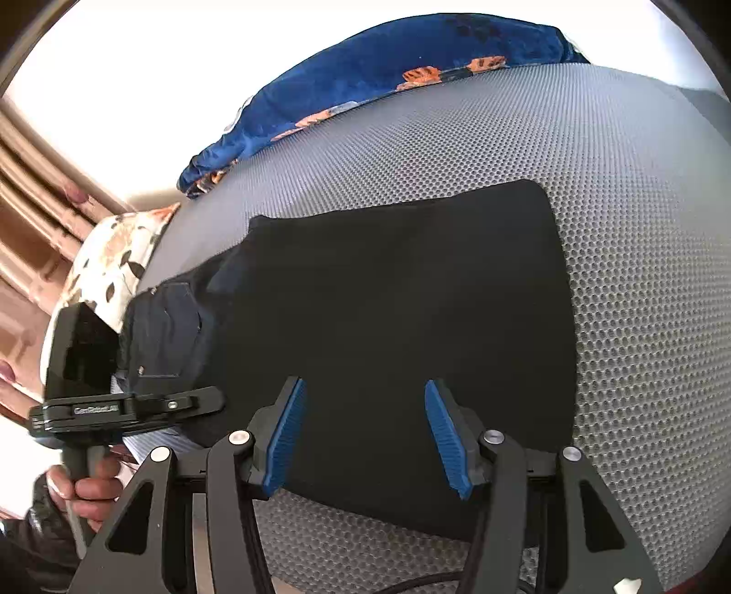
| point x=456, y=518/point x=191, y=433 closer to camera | point x=456, y=518 |
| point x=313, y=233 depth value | 236mm |
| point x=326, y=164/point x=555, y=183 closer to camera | point x=555, y=183 |
